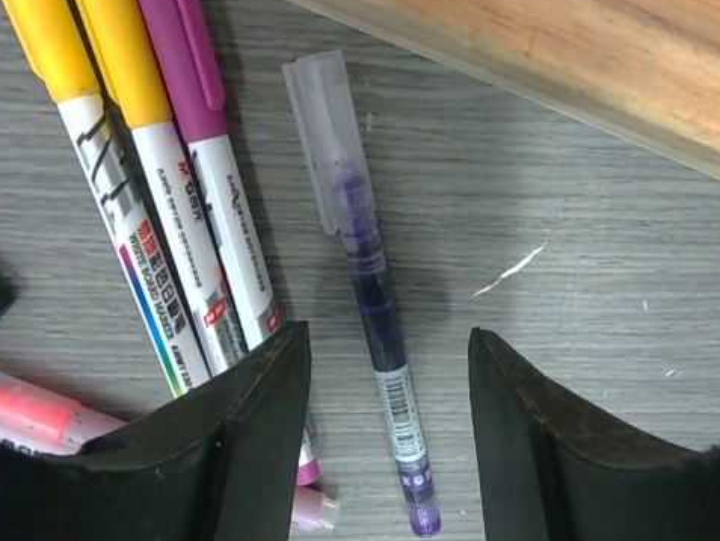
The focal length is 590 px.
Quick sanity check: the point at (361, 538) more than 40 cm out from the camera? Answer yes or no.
no
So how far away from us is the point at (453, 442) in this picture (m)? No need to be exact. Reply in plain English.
The camera is separated from the point at (453, 442) by 0.18 m.
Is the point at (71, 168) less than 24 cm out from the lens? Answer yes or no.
yes
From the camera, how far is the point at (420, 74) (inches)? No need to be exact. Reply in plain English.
Along the camera's viewing axis, the point at (420, 74) is 6 in out.
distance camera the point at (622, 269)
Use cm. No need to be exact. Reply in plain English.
The distance between the lens and the point at (622, 269) is 16 cm.
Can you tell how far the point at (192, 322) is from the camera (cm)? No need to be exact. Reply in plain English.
Along the camera's viewing axis, the point at (192, 322) is 16 cm out.
